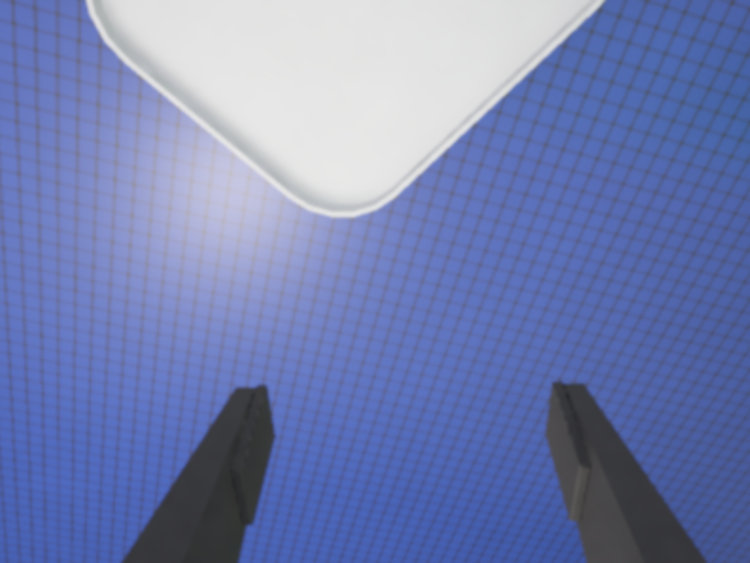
Question: Along the tool's pointing axis, how far past the tip is the tray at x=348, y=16?
Answer: About 19.7 centimetres along the axis.

Question: For alignment with the tray, is a rightward move of the end effector required? Answer yes or no.
Answer: No

Question: What left-right shift would put the TCP in line with the spot at x=579, y=184?
Answer: 9.8 centimetres to the right.

Question: If the end effector travels 40 centimetres straight along where it's pointed, does it stop short of the spot at x=135, y=424? Answer yes or no.
Answer: No

Question: need to line the fingers up with the spot at x=135, y=424, which way, left or right?
Answer: From what I can see, left.

Question: up or down in the cam view to aim at the tray
Answer: Up, in its own frame.

